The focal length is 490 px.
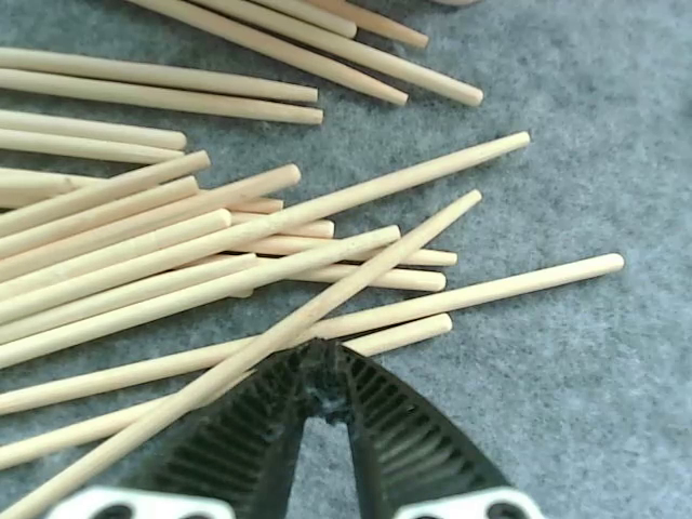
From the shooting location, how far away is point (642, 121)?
16.4cm

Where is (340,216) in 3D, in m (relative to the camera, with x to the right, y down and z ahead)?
(-0.006, -0.013, 0.147)

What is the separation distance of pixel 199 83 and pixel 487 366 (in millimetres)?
120

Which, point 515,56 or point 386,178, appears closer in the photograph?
point 386,178

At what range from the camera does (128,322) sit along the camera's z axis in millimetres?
129

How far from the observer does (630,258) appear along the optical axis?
0.508 feet

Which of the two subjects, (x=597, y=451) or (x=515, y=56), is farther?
(x=515, y=56)

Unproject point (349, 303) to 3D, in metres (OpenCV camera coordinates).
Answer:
(-0.003, 0.013, 0.143)

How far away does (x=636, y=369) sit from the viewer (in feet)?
0.487

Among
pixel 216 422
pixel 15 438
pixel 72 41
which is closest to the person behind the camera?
pixel 216 422

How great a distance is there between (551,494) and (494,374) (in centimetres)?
3.7

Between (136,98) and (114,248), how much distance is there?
0.046 meters

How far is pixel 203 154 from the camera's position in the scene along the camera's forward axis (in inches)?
5.30

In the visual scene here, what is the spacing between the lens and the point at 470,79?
161mm

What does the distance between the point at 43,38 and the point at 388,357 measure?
142 mm

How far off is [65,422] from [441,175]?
125 millimetres

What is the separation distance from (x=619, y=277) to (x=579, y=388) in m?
0.037

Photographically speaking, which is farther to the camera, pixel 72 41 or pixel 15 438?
pixel 72 41

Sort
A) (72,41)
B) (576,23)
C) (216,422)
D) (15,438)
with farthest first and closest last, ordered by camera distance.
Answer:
(576,23) > (72,41) > (15,438) > (216,422)

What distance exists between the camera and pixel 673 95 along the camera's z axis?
0.167 m

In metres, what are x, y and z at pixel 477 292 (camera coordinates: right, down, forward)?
(0.035, 0.010, 0.143)

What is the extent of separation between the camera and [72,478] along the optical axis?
12.0 cm

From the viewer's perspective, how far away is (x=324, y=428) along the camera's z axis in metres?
0.136
